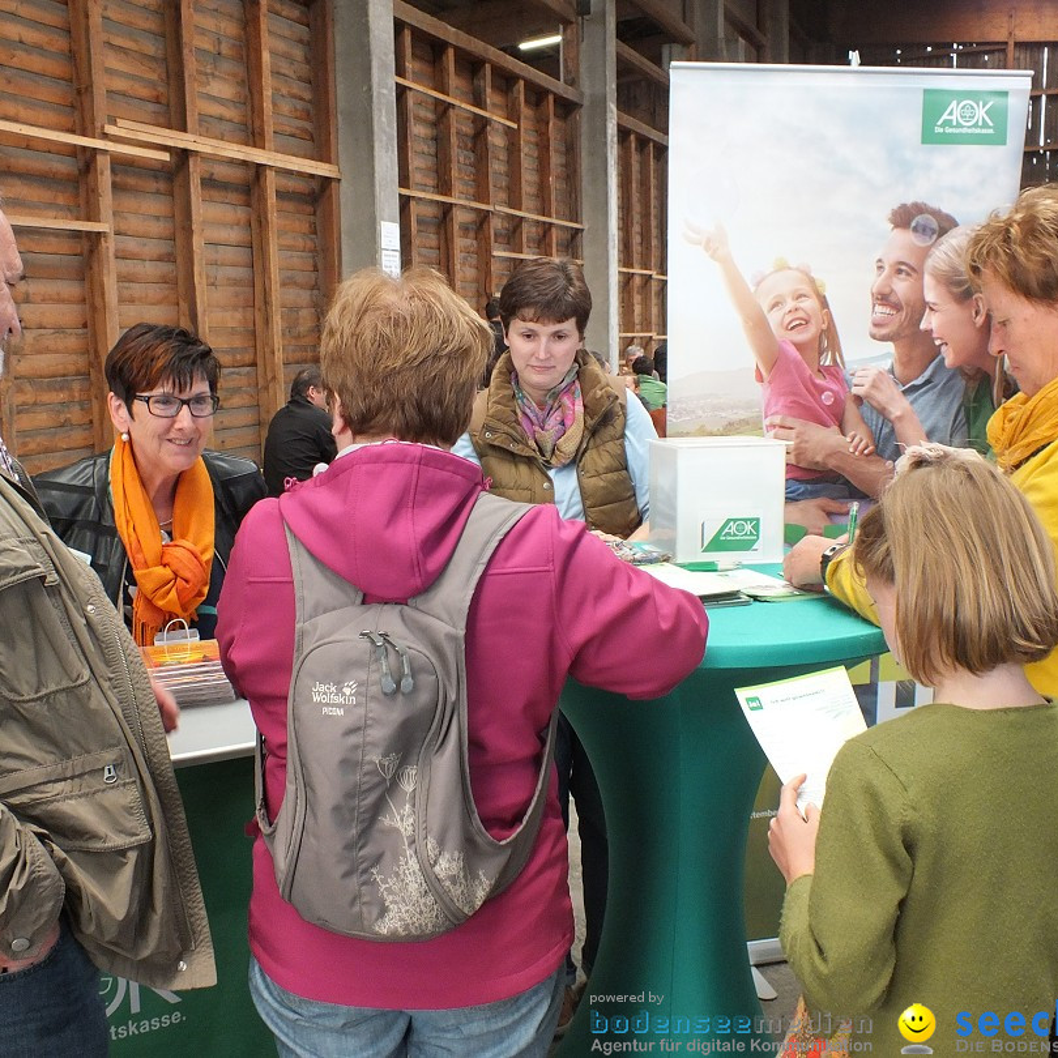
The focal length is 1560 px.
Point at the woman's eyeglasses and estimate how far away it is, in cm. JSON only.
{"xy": [178, 402], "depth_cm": 245.1}
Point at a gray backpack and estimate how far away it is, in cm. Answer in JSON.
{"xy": [388, 755], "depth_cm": 160.4}
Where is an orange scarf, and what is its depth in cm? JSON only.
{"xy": [160, 559], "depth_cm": 242.8}
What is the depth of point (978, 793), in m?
1.56
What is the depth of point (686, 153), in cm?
281.7
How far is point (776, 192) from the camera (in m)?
2.86
